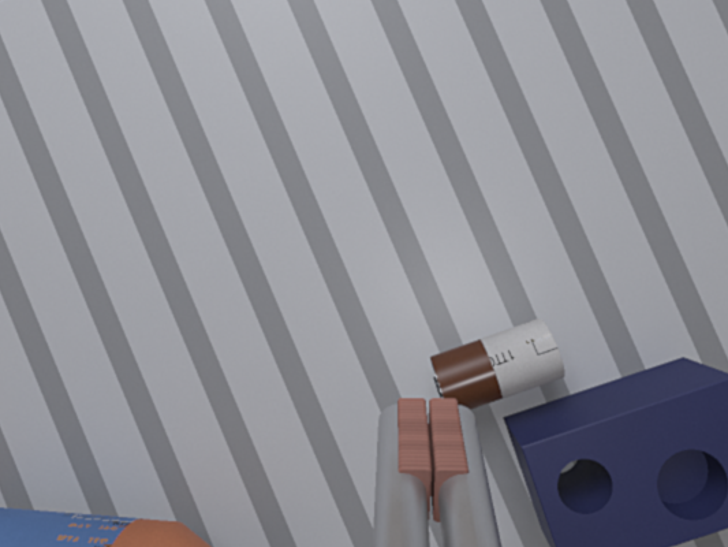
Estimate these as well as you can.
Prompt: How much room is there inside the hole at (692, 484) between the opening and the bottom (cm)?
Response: 1.4 cm

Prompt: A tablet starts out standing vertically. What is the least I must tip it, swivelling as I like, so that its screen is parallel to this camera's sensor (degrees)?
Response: 85 degrees

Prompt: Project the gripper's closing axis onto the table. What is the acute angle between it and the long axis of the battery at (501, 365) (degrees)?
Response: 20 degrees

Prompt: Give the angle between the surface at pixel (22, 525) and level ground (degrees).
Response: 83 degrees

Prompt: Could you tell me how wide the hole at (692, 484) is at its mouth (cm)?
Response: 2.6 cm

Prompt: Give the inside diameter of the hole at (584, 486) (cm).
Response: 2.1 cm

